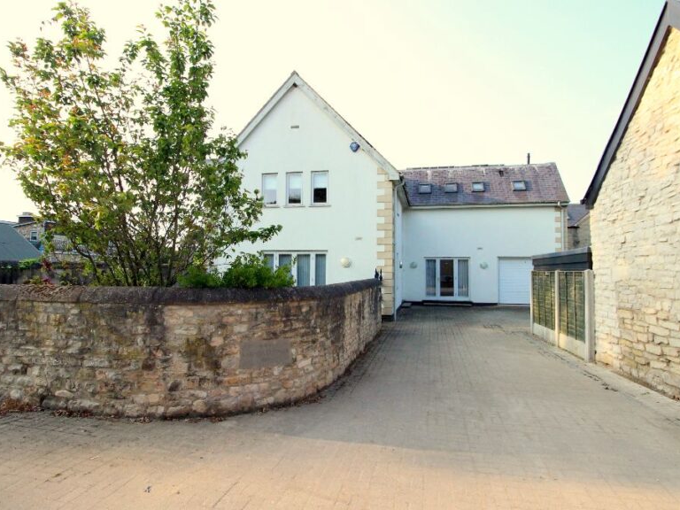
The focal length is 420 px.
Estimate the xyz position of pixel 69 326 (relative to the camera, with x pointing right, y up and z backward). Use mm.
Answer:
(-3516, -926, -5419)

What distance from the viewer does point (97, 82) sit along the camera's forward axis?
5.83 m

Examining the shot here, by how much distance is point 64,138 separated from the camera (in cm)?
548

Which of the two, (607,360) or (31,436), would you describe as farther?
(607,360)

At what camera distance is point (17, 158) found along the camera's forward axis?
5.63 metres

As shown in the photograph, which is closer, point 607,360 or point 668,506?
point 668,506

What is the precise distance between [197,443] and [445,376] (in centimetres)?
459

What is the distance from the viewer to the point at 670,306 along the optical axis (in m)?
6.26

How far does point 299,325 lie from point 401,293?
14304 millimetres

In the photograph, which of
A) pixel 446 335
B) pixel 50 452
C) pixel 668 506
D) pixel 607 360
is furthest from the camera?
pixel 446 335

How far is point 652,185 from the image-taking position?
6825 millimetres

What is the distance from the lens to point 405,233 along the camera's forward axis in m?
20.8

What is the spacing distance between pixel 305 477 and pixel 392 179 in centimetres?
1194

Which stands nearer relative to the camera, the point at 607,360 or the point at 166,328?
the point at 166,328

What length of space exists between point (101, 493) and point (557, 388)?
257 inches

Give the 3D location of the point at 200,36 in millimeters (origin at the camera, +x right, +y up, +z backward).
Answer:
(-2053, 3207, -6157)

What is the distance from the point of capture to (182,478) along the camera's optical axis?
3.73 m

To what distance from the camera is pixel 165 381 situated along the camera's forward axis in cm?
519

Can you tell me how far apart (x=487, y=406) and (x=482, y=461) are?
185cm

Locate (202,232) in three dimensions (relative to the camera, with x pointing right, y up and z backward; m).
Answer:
(-2.14, 0.35, -6.52)

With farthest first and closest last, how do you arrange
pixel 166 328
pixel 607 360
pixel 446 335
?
pixel 446 335 → pixel 607 360 → pixel 166 328

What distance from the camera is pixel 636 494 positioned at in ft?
11.7

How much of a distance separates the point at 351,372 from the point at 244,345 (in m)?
2.92
